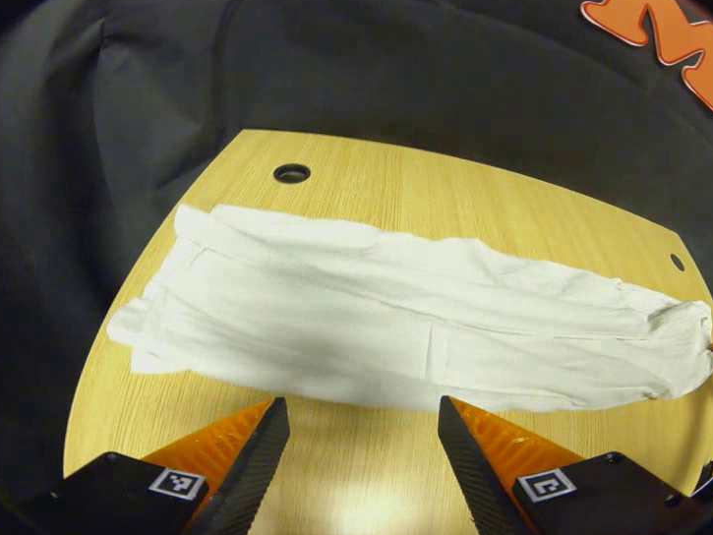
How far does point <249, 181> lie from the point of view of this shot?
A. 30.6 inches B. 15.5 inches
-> B
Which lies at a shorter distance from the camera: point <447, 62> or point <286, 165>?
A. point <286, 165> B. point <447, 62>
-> B
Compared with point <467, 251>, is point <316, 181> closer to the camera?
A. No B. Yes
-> A
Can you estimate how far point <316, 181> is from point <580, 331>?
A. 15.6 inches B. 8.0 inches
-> A
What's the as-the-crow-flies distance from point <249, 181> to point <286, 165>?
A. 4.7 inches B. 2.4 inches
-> B
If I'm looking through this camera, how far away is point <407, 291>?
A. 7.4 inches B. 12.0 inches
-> B
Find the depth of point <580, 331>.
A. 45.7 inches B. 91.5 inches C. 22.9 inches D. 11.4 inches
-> D
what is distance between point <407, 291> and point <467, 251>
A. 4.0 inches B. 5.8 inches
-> A
